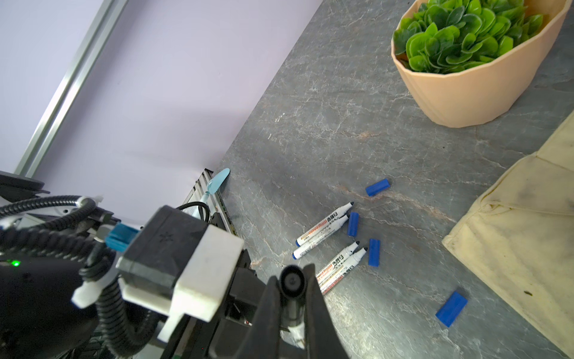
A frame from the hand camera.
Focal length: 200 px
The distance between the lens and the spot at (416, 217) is 27.2 cm.
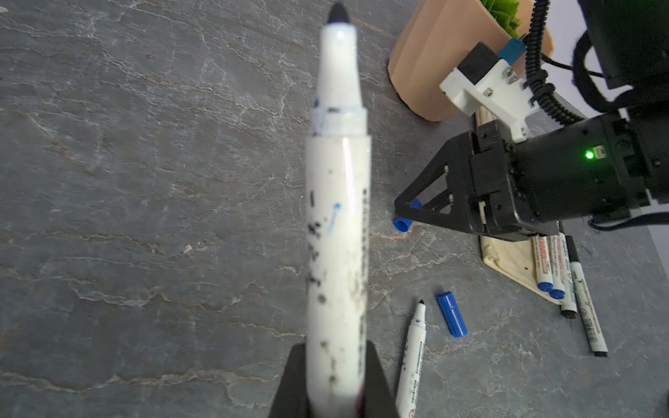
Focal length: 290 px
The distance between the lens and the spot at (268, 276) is 20.9 cm.
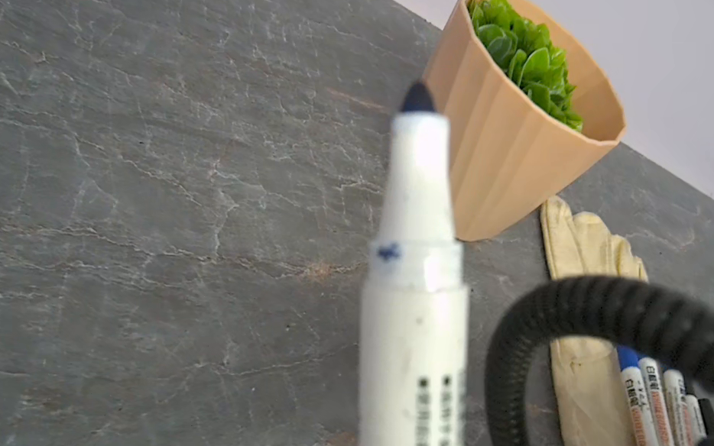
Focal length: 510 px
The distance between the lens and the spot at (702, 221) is 64.7 cm.
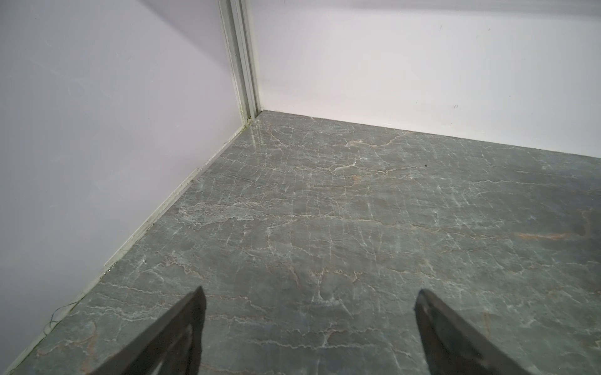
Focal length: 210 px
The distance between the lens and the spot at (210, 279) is 20.4 cm.
